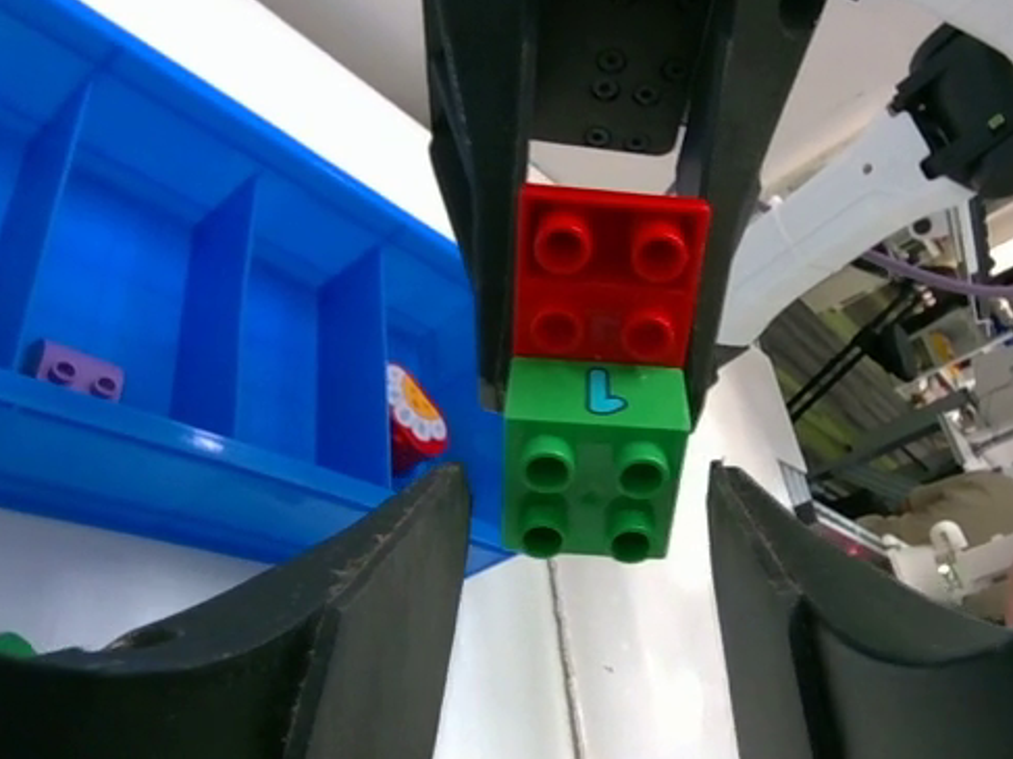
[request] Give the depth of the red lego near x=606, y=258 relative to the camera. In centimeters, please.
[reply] Looks like 14.3cm.
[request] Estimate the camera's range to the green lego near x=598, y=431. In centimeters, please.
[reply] It's roughly 13.7cm from the lens.
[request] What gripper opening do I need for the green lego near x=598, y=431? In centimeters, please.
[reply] My estimate is 3.0cm.
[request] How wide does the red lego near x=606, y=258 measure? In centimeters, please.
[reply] That'd be about 3.1cm.
